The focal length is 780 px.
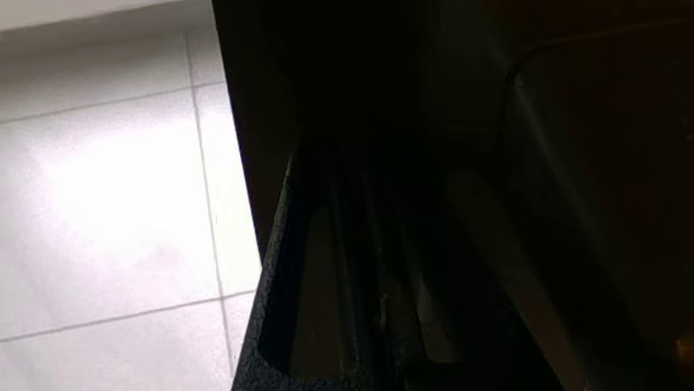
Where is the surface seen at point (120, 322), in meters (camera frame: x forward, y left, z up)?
(1.446, 0.433, -0.237)

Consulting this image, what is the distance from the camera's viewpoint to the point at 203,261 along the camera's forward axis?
1.551m

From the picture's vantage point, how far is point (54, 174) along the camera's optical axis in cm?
172.0

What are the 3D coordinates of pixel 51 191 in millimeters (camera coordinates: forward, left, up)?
(1683, 664, 11)

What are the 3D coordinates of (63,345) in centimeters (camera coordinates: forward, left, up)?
(140.8, 52.8, -27.4)

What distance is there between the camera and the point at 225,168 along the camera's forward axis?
68.30 inches

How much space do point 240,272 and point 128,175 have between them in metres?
0.410

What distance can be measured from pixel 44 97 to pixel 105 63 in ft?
0.614

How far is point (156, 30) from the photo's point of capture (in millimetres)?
2099

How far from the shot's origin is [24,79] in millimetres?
1958

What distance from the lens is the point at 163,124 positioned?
1.835 m

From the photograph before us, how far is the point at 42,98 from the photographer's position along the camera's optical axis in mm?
1907

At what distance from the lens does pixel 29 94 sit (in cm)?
191.5

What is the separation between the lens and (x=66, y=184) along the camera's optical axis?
5.563 ft
